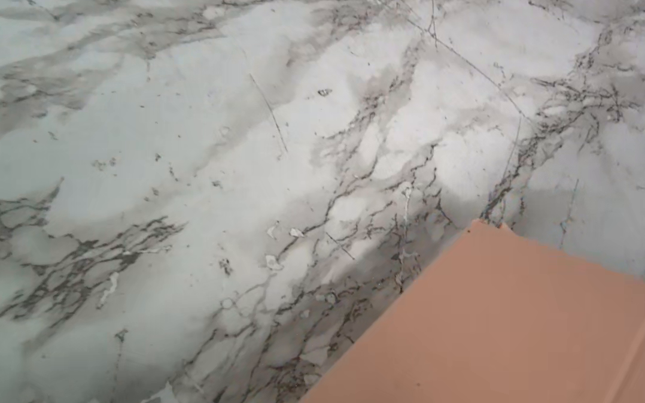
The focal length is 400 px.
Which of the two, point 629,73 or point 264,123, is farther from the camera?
point 629,73

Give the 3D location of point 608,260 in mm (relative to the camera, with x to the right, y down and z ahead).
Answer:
(172, 33, 221)

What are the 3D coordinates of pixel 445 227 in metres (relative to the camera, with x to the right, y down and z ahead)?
(0.069, 0.014, 0.214)

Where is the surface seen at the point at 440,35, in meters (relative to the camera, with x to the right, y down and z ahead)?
(0.085, -0.109, 0.280)

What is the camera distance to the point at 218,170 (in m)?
0.212

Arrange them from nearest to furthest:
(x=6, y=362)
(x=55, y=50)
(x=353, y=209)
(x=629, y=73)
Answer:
(x=6, y=362) → (x=353, y=209) → (x=55, y=50) → (x=629, y=73)

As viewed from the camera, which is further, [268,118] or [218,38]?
[218,38]

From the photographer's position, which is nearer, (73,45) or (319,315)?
(319,315)

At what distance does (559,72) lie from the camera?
285 mm

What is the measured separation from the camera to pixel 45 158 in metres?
0.206

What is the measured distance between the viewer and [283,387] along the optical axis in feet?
0.562

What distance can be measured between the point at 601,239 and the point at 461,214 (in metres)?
0.094

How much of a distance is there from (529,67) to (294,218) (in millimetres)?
207

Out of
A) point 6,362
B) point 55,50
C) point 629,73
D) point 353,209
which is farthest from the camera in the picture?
point 629,73

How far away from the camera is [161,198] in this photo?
0.202 m

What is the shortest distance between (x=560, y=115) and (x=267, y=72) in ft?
0.655

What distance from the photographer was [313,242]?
0.201m

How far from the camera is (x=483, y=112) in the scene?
255 millimetres

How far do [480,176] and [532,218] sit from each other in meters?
0.038

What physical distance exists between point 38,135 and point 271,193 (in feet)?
0.369

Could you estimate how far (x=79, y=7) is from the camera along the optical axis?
0.823ft

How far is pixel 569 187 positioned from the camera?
0.788 ft

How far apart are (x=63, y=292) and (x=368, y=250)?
0.437ft
